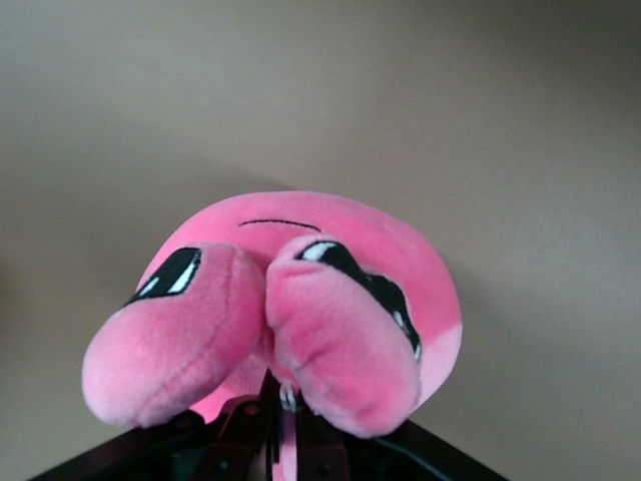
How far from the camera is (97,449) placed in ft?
0.327

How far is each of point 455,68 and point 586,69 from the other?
0.095 metres

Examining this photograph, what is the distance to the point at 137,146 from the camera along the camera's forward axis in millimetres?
319

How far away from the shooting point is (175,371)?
105mm

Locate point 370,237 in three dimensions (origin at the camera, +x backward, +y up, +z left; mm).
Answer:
(-193, 2, -23)

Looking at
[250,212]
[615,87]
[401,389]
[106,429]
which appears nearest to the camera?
[401,389]

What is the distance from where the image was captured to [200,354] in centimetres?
10.8

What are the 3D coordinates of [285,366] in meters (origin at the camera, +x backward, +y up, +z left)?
(-0.117, -0.037, 0.011)

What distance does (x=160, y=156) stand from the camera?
12.54 inches

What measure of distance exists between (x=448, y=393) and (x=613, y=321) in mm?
143

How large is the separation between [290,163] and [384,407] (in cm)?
23.8

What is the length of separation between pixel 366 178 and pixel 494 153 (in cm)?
10.0

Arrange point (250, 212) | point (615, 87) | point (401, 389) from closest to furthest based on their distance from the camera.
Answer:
point (401, 389)
point (250, 212)
point (615, 87)

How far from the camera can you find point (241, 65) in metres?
0.304

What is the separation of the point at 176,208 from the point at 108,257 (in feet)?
0.250

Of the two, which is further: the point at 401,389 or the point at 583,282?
the point at 583,282

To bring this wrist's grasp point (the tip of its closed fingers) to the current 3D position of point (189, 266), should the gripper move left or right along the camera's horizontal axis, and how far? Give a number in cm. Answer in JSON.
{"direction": "left", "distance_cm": 3.2}

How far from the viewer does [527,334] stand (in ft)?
1.030

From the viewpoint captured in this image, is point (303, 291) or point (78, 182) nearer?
point (303, 291)

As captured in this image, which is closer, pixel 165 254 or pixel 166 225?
pixel 165 254

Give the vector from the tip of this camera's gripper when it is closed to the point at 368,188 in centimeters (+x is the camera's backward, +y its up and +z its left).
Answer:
(-14.5, 10.2, -4.7)

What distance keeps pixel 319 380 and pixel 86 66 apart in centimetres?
33.5

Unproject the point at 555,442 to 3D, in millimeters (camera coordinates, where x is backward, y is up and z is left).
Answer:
(-324, -169, -196)

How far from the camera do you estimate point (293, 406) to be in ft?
0.432

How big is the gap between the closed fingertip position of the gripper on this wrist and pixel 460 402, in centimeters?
22.0

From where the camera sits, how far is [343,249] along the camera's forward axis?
0.140 meters

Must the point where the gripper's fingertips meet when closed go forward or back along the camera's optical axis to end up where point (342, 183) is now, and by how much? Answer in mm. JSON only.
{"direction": "forward", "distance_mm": 146}
